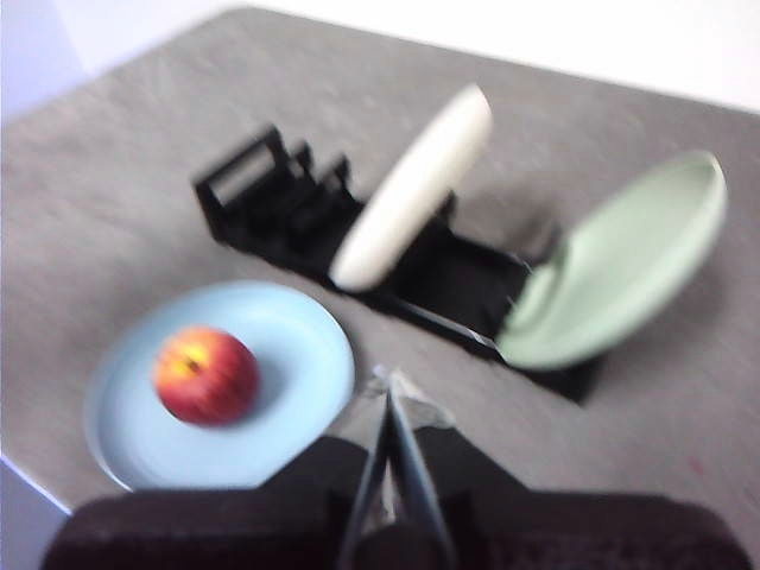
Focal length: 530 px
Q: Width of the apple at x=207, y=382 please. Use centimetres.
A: 7.6
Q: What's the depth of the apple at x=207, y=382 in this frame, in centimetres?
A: 37.5
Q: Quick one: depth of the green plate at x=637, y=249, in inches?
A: 16.2
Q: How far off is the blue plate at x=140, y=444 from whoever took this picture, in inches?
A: 16.0
